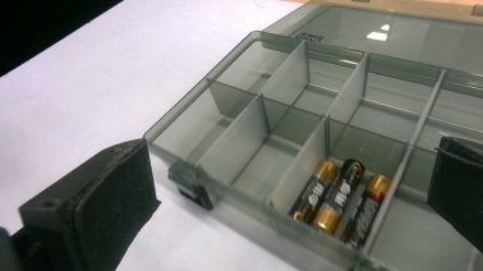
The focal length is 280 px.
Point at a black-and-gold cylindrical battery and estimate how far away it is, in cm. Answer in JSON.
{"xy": [334, 207], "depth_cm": 15.6}
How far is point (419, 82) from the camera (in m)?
0.184
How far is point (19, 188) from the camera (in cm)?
22.7
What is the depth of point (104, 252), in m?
0.064
